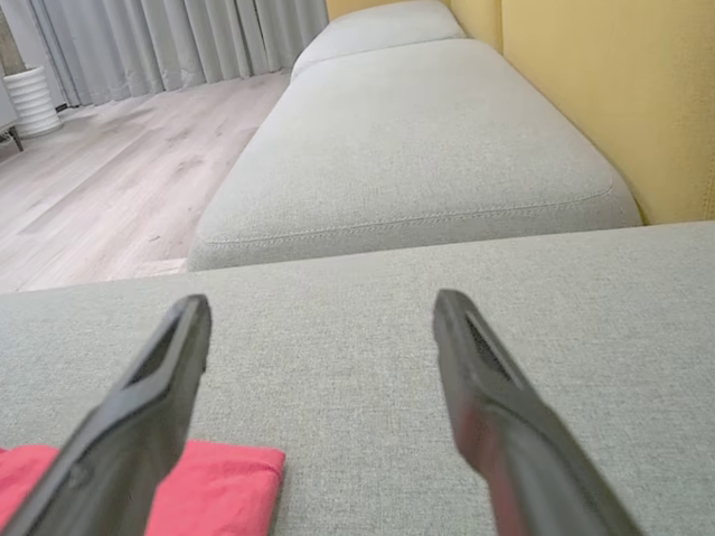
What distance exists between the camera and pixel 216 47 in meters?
3.609

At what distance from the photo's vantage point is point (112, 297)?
521 mm

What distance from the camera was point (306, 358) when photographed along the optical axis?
0.374 m

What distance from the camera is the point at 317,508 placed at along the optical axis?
0.275 meters

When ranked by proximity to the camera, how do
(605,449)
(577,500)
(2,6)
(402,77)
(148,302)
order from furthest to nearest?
(2,6) > (402,77) > (148,302) > (605,449) > (577,500)

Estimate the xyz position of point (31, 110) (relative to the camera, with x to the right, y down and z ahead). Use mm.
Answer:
(-1887, -917, 3053)

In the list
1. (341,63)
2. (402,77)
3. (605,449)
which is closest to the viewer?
(605,449)

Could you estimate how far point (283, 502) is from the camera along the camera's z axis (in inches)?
11.02

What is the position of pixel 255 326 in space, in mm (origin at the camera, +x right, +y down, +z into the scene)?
(-78, 45, 420)

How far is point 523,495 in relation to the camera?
0.245 feet

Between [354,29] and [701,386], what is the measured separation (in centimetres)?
210.2

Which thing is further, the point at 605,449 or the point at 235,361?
the point at 235,361

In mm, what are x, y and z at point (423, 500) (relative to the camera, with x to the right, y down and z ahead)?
(32, 113, 272)

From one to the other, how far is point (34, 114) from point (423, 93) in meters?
2.915

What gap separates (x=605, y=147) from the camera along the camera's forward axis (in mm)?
789

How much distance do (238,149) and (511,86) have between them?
143.2 cm

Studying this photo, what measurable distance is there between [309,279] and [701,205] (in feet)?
1.405

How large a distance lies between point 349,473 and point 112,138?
2868 millimetres

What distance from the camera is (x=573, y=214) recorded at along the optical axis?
65.0 cm

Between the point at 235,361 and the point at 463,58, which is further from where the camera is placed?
the point at 463,58

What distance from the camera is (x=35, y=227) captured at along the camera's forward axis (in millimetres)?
1807

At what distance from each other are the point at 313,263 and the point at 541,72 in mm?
836

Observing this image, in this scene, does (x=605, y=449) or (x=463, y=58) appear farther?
(x=463, y=58)
